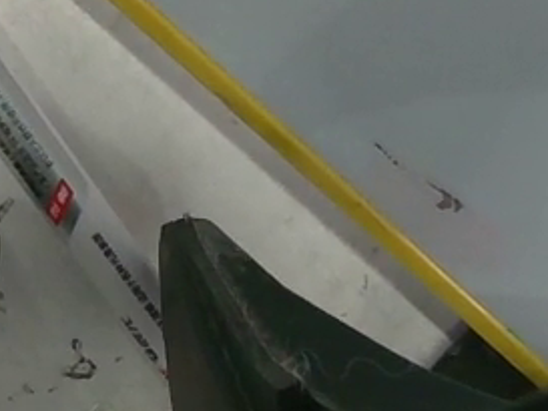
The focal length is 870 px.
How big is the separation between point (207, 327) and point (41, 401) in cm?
7.0

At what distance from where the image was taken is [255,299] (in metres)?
0.101

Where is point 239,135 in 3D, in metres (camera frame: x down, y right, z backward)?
(-0.013, -0.007, -0.159)

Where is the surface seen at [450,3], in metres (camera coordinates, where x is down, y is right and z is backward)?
(-0.022, 0.019, -0.100)

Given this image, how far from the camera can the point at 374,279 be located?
0.565 ft

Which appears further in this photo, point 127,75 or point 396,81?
point 127,75

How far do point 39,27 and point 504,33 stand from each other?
0.259 feet

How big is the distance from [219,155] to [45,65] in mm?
35

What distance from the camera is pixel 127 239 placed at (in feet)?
0.512

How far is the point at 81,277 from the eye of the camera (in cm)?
15.6

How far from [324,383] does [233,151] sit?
85 mm

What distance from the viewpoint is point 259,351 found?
86 mm

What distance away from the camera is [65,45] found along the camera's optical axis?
0.479ft

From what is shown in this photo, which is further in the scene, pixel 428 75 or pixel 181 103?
pixel 181 103

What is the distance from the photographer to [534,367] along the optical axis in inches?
6.22

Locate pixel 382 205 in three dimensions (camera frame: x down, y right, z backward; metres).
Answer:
(0.000, 0.016, -0.141)

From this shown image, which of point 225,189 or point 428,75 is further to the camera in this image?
point 225,189

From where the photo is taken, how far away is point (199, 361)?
11.0cm

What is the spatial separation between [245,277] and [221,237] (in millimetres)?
19

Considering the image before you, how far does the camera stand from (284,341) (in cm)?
8.9
